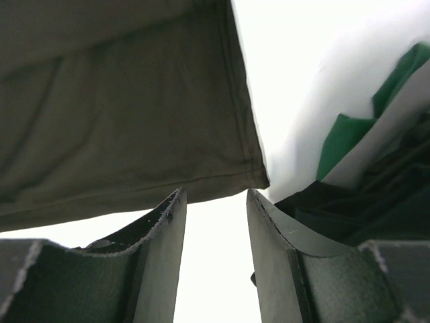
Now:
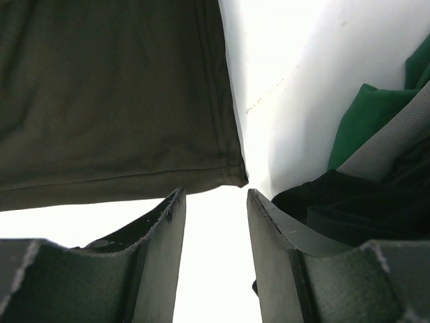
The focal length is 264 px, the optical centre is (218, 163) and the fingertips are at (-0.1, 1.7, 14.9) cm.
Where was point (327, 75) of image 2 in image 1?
[312, 107]
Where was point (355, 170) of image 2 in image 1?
[335, 181]
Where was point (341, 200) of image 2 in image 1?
[323, 204]
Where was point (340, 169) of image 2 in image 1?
[324, 180]
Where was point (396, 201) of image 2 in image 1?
[363, 202]
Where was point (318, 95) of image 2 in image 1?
[306, 123]
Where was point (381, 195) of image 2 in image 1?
[353, 198]
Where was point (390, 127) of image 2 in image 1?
[359, 146]
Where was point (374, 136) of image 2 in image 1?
[348, 154]
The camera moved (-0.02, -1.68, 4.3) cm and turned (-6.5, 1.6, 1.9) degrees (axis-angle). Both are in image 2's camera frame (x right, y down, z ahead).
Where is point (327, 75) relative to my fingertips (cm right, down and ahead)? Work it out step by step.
Match in image 1: (312, 107)
Lens distortion: small
With the camera's turn undone = (312, 107) rotated by (6.5, -1.6, -1.9) degrees = (304, 72)
Parallax in x = 304 - 327 = -23 px
Pixels from centre = 304 - 218 = 86 px
Depth = (focal length * move right - pixels from centre * move ahead) / parallax = (264 * (-0.02) - 86 * 4.3) / (-23) = (-5.28 - 369.8) / (-23) = -375.08 / (-23) = 16.3 cm
Right of the camera = (x - centre x) * depth / focal length = (327 - 218) * 16.3 / 264 = 6.7 cm
Down from the camera = (y - centre y) * depth / focal length = (75 - 163) * 16.3 / 264 = -5.4 cm
Offset = (right, down, depth) - fingertips = (6.7, -5.4, 16.3) - (-0.1, 1.7, 14.9) = (6.8, -7.1, 1.4) cm
Would closing now pinch that exact spot? no
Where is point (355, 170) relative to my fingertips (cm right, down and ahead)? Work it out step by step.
Match in image 1: (335, 181)
Lens distortion: small
With the camera's turn undone = (335, 181) rotated by (6.5, -1.6, -1.9) degrees = (326, 147)
Parallax in x = 326 - 355 = -29 px
Pixels from centre = 326 - 218 = 108 px
Depth = (focal length * move right - pixels from centre * move ahead) / parallax = (264 * (-0.02) - 108 * 4.3) / (-29) = (-5.28 - 464.4) / (-29) = -469.68 / (-29) = 16.2 cm
Right of the camera = (x - centre x) * depth / focal length = (355 - 218) * 16.2 / 264 = 8.4 cm
Down from the camera = (y - centre y) * depth / focal length = (170 - 163) * 16.2 / 264 = 0.4 cm
Offset = (right, down, depth) - fingertips = (8.4, 0.4, 16.2) - (-0.1, 1.7, 14.9) = (8.5, -1.3, 1.3) cm
Would closing now pinch that exact spot? no
